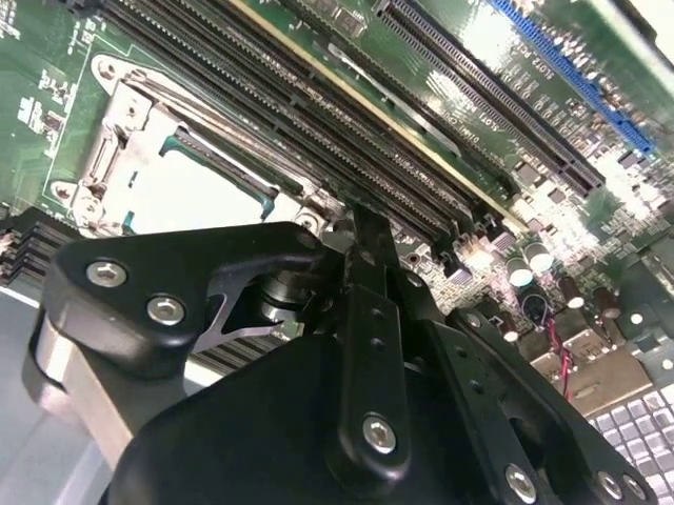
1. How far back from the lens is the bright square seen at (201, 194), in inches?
Approximately 5.9 inches.
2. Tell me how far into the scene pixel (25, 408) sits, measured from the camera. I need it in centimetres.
16.7 centimetres or so.
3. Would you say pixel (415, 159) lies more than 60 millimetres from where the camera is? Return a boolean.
True
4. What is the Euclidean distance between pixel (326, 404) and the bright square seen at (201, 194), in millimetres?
approx 104 millimetres
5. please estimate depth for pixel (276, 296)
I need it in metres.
It's roughly 0.110 metres from the lens.
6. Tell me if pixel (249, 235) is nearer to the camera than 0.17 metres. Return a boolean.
True
